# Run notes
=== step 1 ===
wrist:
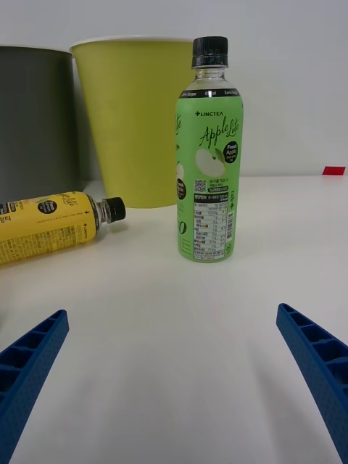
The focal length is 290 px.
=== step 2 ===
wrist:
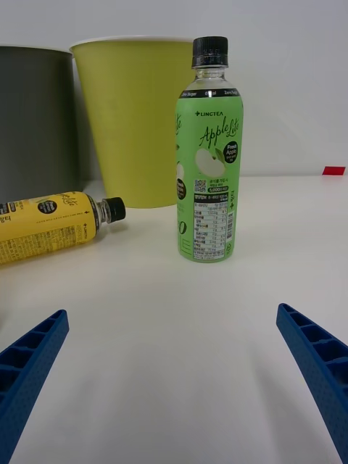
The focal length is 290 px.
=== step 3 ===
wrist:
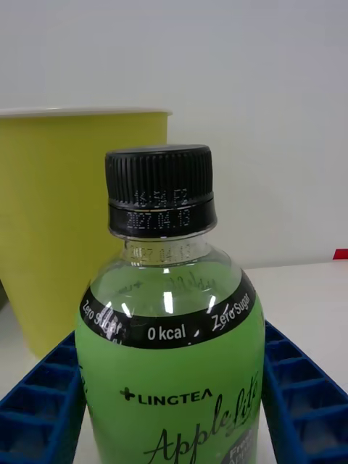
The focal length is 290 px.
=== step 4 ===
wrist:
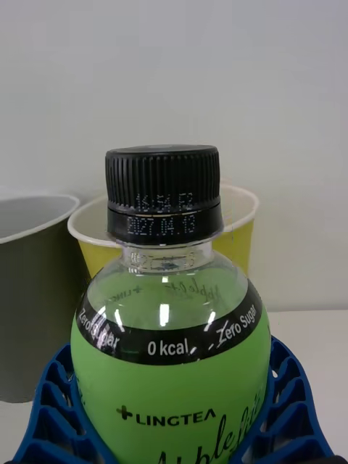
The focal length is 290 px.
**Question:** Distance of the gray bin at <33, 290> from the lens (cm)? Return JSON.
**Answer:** {"value_cm": 31.1}

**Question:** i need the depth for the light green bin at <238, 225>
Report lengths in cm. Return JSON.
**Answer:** {"value_cm": 24.7}

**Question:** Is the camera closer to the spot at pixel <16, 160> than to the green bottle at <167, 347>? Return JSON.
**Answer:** {"value": false}

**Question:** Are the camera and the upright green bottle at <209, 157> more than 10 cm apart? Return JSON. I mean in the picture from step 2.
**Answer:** {"value": true}

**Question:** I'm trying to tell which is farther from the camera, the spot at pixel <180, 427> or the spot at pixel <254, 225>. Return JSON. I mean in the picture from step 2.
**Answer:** {"value": "spot at pixel <254, 225>"}

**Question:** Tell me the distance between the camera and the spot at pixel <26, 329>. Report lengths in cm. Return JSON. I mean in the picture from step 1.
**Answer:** {"value_cm": 22.6}

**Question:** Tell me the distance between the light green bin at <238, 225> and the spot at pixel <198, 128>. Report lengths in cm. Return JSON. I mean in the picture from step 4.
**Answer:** {"value_cm": 17.5}

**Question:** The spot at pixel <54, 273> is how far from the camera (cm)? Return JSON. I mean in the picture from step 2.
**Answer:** {"value_cm": 29.6}

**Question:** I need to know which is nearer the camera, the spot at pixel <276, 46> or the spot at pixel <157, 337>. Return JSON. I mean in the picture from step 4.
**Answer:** {"value": "spot at pixel <157, 337>"}

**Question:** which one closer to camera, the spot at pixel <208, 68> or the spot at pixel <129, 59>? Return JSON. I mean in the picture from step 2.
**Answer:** {"value": "spot at pixel <208, 68>"}

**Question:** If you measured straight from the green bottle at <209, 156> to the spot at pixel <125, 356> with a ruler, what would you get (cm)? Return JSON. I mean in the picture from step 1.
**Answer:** {"value_cm": 17.7}

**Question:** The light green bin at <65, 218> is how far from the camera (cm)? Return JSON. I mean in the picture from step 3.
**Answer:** {"value_cm": 21.4}

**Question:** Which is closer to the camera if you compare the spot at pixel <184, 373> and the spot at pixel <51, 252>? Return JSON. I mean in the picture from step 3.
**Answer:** {"value": "spot at pixel <184, 373>"}

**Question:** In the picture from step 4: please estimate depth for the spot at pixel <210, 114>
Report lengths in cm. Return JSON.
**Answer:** {"value_cm": 35.7}

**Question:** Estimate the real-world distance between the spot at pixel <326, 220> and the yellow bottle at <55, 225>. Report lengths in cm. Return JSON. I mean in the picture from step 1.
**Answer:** {"value_cm": 35.5}

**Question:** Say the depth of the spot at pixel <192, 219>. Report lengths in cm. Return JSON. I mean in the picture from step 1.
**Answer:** {"value_cm": 28.5}

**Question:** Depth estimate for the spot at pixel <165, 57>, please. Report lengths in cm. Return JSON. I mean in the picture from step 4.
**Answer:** {"value_cm": 33.2}

